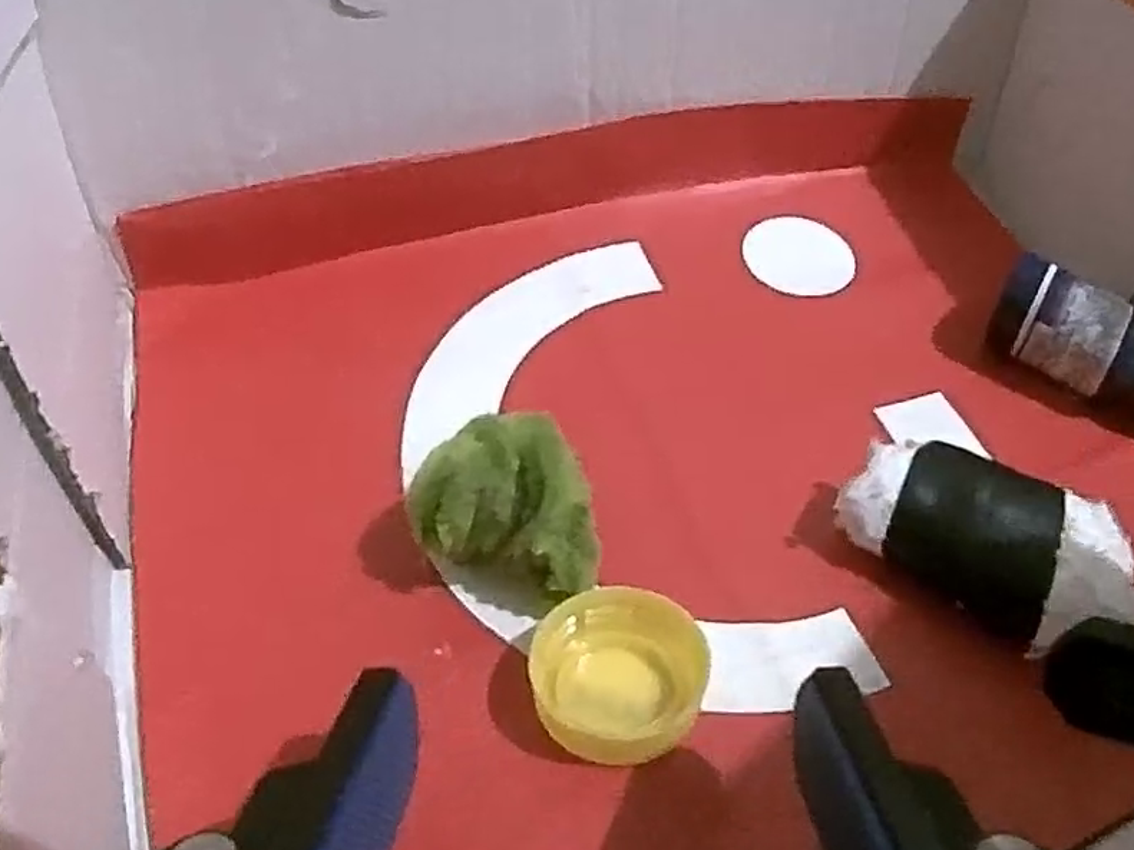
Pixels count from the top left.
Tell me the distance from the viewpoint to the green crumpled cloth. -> about 15.4 cm
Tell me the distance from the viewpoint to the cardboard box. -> about 20.3 cm
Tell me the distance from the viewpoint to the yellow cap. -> about 14.8 cm
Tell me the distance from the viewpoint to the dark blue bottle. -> about 19.4 cm
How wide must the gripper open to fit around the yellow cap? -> about 3.1 cm
